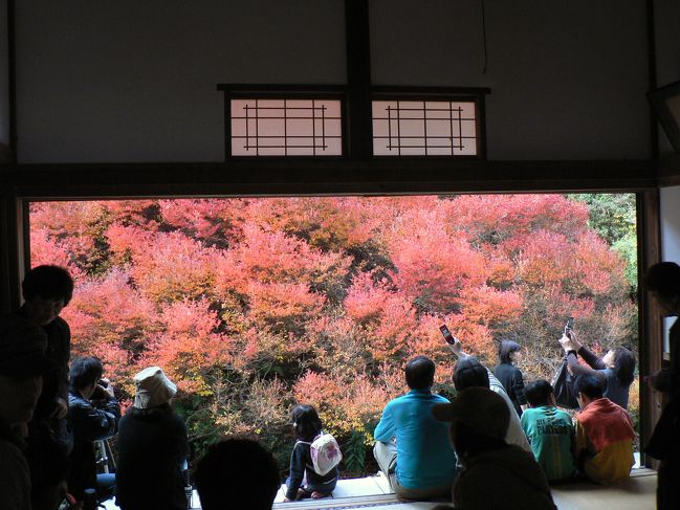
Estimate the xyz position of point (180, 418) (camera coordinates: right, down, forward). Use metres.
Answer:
(-0.68, 0.70, 2.80)

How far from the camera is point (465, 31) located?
3.73 metres

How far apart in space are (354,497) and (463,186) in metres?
1.87

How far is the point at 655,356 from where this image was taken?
4018 mm

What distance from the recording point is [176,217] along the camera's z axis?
722cm

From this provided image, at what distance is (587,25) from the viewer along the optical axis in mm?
3884

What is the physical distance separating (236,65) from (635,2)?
245 cm

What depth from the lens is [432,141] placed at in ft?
12.6

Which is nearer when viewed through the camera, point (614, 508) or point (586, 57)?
point (614, 508)

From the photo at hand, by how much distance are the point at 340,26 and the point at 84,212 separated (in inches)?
178

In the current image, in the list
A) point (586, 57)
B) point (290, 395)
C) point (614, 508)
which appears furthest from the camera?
point (290, 395)

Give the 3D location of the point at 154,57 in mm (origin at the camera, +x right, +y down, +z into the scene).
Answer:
(-978, -1044, 3440)

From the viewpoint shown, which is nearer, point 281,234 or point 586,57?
point 586,57

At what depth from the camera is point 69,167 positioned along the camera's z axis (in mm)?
3351

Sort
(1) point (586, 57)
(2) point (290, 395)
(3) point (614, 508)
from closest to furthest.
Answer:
(3) point (614, 508) → (1) point (586, 57) → (2) point (290, 395)

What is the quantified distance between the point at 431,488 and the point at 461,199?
4883mm

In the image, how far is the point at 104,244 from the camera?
23.6 ft

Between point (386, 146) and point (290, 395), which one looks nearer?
point (386, 146)

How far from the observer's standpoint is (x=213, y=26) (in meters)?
3.48

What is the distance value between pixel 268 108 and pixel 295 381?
4.20m

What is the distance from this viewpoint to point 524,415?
3710 millimetres

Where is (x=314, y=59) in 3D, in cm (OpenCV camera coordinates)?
(-14, -107, 357)

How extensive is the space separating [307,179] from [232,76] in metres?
0.68
